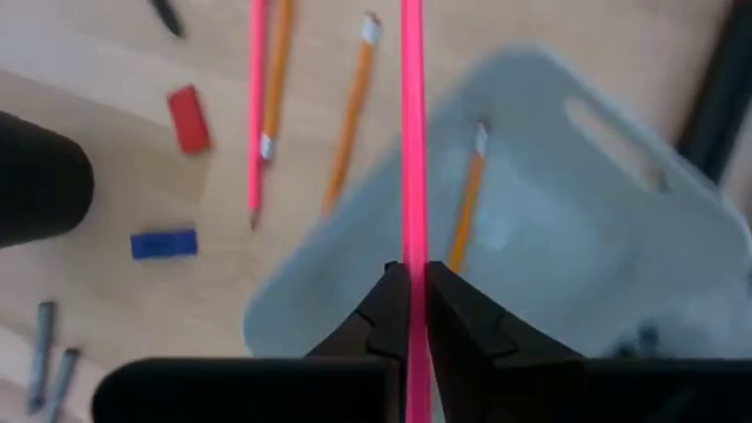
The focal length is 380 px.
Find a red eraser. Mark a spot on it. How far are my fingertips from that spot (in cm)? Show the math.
Where the fingertips would meet: pixel (414, 278), depth ≈ 10.9 cm
Red eraser: pixel (188, 120), depth ≈ 27.2 cm
Forward = object depth − fingertip depth = 27.2 − 10.9 = 16.3 cm
Right of the fingertips ≈ -14.7 cm
Down from the fingertips ≈ -8.6 cm
Distance = √(forward² + right² + down²) = √(16.3² + (-14.7)² + (-8.6)²) = 23.6 cm
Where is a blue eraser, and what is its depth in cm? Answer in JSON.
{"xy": [163, 244], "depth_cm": 27.5}
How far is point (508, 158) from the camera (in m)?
0.24
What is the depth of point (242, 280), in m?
0.27
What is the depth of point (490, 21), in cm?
23.9
